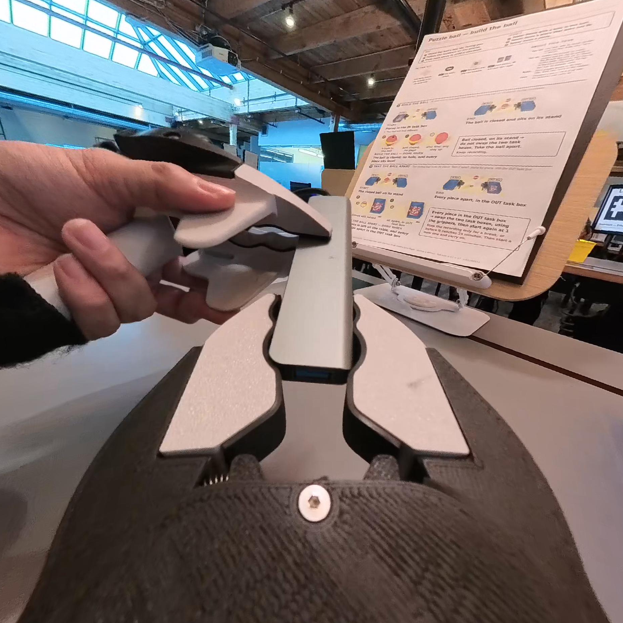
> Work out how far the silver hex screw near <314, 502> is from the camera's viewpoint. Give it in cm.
Depth: 5.2 centimeters.
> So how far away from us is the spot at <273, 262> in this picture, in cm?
Maybe 16.4 centimeters.
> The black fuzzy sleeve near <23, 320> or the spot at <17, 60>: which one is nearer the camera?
The nearer one is the black fuzzy sleeve near <23, 320>.
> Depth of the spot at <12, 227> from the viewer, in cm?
12.3 centimeters or so.
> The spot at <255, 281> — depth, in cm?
Around 15.8 centimeters.
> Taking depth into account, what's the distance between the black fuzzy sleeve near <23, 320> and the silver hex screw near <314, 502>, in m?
Best guess: 0.137 meters.
